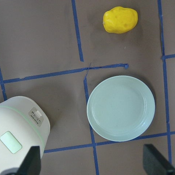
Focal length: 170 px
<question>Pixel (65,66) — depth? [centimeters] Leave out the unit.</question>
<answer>48.8</answer>
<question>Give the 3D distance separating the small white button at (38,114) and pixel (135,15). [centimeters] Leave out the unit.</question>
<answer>35.7</answer>
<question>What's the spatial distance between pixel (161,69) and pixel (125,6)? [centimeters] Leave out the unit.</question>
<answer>20.8</answer>
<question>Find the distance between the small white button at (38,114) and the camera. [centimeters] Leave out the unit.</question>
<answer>42.6</answer>
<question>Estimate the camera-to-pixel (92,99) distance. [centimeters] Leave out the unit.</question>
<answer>49.2</answer>
